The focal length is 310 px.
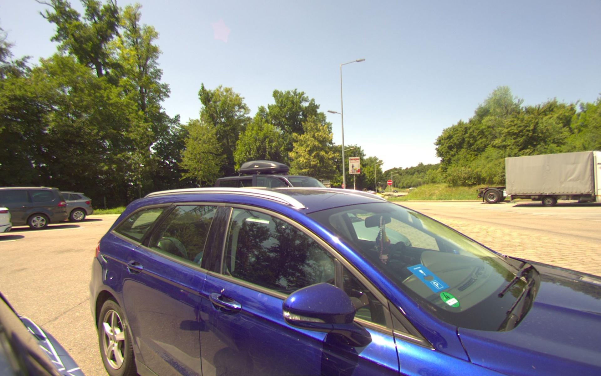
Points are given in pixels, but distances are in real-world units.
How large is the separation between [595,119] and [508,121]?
7747 millimetres

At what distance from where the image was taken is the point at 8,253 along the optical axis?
26.1 feet

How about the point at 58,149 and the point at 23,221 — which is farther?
the point at 58,149

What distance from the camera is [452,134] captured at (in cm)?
4663

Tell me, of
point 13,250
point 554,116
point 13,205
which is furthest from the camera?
point 554,116

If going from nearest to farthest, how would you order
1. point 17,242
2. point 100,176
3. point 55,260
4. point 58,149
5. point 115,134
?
point 55,260
point 17,242
point 58,149
point 115,134
point 100,176

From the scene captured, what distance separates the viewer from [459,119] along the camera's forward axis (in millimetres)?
48025

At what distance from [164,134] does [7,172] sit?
809 inches

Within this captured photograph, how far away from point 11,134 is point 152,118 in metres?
15.0

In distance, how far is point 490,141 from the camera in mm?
46613

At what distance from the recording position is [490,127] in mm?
47373

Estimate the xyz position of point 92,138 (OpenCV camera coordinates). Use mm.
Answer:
(-15957, -3671, 24547)

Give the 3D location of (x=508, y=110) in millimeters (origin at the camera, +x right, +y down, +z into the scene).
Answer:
(28400, -9949, 41626)

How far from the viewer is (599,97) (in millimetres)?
35038

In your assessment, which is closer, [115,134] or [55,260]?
[55,260]

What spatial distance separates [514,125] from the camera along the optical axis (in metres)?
37.1

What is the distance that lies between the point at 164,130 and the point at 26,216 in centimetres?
2984

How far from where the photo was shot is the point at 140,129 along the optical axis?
2903cm

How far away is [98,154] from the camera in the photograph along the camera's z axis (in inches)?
1086

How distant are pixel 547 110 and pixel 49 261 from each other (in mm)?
51912

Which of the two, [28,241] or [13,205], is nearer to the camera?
[28,241]

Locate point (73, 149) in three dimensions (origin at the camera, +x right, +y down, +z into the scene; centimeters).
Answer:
(-1805, -295, 2533)

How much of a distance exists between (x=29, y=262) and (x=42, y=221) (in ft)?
24.8
